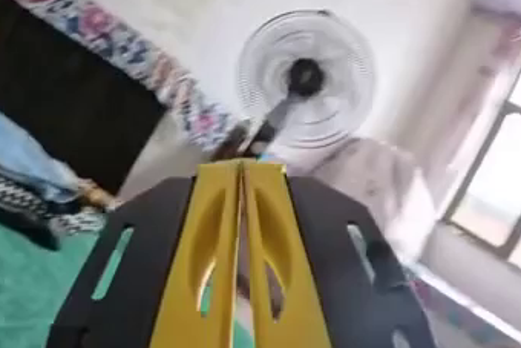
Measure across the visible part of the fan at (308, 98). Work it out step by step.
Real size: about 67.9 cm
Endpoints: (300, 12), (313, 148)
Apparent size = sqrt((313 - 300)^2 + (148 - 12)^2) = 137 px
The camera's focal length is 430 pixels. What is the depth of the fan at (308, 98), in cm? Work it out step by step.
Distance from the camera = focal length * real size / apparent size = 430 * 67.9 / 137 = 213.1 cm
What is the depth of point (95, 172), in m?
2.09
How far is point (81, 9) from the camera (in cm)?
178.0
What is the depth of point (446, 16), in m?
4.36
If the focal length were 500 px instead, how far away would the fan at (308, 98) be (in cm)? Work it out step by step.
Distance from the camera = focal length * real size / apparent size = 500 * 67.9 / 137 = 247.8 cm
